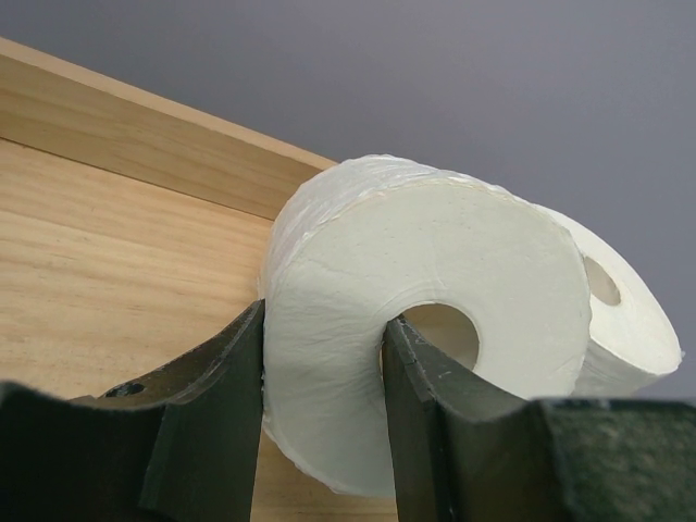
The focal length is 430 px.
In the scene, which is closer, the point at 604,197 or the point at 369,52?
the point at 369,52

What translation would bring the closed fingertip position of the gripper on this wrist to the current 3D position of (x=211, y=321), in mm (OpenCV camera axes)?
(-63, 12, 69)

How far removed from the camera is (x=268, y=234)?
0.906ft

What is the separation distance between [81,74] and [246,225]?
116 millimetres

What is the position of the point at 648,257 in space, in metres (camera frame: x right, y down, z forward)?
(0.374, -0.008, 0.522)

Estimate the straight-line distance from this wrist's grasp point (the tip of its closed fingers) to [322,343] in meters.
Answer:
0.03

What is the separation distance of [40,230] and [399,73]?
29.2cm

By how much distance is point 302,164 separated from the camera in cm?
25.8

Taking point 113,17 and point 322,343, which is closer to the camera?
point 322,343

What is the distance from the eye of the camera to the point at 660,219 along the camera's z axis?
48.0cm

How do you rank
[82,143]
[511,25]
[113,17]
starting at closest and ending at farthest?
[82,143] < [113,17] < [511,25]

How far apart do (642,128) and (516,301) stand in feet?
1.25

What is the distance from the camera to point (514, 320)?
0.13 metres

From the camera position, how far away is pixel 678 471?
0.097ft

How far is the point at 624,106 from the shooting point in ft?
1.27

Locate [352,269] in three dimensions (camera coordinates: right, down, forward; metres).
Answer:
(0.002, 0.001, 0.120)

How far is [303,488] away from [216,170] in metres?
0.18

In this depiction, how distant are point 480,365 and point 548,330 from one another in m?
0.03

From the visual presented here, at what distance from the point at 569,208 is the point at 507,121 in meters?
0.14

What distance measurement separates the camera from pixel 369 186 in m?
0.12

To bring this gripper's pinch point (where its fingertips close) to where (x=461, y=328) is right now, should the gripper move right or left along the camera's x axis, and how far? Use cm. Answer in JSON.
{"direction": "right", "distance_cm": 4.4}

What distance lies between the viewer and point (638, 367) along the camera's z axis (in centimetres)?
18.9

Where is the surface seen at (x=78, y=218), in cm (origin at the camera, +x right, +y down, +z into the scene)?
(-13.9, -2.4, 21.9)

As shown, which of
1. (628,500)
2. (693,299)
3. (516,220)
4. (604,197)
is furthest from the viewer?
(693,299)

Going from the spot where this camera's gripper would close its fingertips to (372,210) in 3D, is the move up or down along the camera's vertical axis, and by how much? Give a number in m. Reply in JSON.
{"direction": "up", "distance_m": 0.032}

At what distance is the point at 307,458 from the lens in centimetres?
13.5

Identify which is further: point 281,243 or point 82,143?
point 82,143
